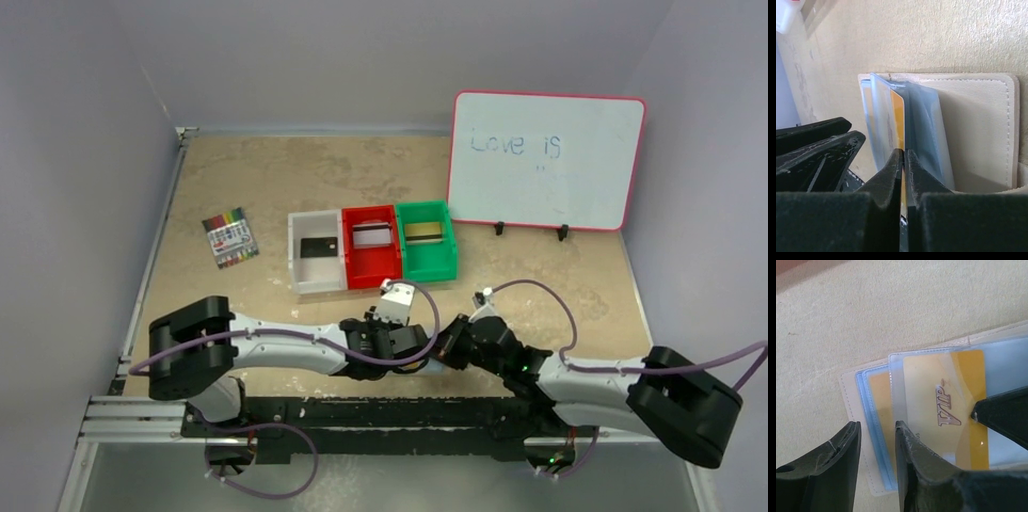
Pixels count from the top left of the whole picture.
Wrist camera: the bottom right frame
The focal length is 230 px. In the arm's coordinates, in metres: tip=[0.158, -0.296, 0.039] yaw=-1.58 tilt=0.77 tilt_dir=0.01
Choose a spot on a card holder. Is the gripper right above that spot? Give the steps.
Card holder: at (1015, 359)
Going straight down, the gripper lands at: (879, 418)
Offset right in the image: about 0.103 m
Offset up in the image: about 0.045 m
Image right, in the arm's axes = (cos(yaw), sin(yaw)) = (cos(-1.58), sin(-1.58)) = (-0.009, -1.000)
Image up, in the arm's axes = (-sin(yaw), cos(yaw)) = (1.000, -0.009)
Move = offset right * image right + offset up * image up = 0.103 * (-0.009, -1.000) + 0.045 * (1.000, -0.009) = (0.044, -0.103) m
New position = tip + move = (0.158, -0.296) + (0.044, -0.103) = (0.202, -0.399) m
Distance to move = sqrt(0.044^2 + (-0.103)^2) = 0.112 m
Lined up (within 0.02 m)? 0.112 >= 0.02, so no
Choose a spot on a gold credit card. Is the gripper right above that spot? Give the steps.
Gold credit card: at (941, 392)
Going straight down, the gripper lands at: (879, 418)
Offset right in the image: about 0.046 m
Offset up in the image: about 0.021 m
Image right, in the arm's axes = (cos(yaw), sin(yaw)) = (cos(-1.58), sin(-1.58)) = (-0.009, -1.000)
Image up, in the arm's axes = (-sin(yaw), cos(yaw)) = (1.000, -0.009)
Move = offset right * image right + offset up * image up = 0.046 * (-0.009, -1.000) + 0.021 * (1.000, -0.009) = (0.021, -0.046) m
New position = tip + move = (0.158, -0.296) + (0.021, -0.046) = (0.179, -0.342) m
Distance to move = sqrt(0.021^2 + (-0.046)^2) = 0.051 m
Lined up (within 0.02 m)? 0.051 >= 0.02, so no
